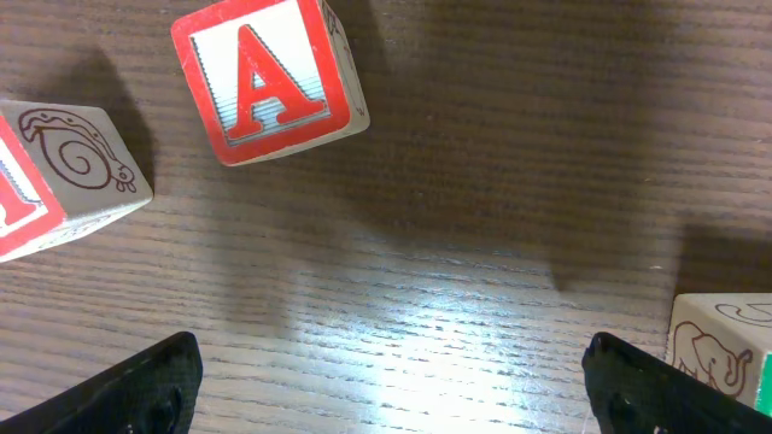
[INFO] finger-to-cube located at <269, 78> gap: 2.7 inches
